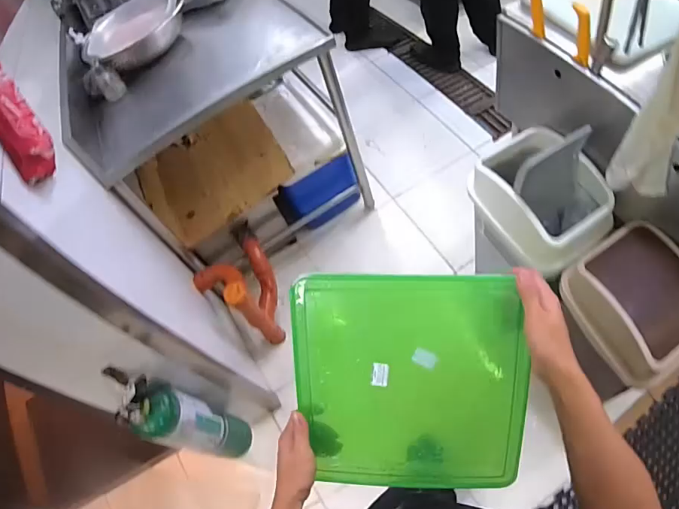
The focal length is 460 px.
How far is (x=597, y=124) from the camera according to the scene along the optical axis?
2.864 ft

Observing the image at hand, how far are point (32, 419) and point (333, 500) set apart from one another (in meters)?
1.463

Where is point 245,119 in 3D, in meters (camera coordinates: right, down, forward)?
(-0.342, -0.481, 1.589)

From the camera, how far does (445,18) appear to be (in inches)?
74.68

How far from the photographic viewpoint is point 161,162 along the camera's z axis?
1.785 metres

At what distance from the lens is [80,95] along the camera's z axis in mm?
1251

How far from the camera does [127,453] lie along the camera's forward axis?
1.537 metres

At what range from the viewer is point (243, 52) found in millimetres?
1176

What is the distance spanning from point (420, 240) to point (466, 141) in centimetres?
47.7

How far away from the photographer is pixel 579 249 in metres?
0.929

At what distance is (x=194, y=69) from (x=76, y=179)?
50.3cm

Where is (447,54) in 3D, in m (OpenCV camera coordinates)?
(0.519, -0.992, 2.083)

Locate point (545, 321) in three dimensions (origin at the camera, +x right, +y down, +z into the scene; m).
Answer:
(0.229, 0.075, 0.475)

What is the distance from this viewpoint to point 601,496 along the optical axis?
1.224 ft

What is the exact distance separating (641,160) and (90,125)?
143.3cm

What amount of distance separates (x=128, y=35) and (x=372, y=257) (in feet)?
3.808

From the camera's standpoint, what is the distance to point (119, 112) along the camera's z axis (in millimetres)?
1207
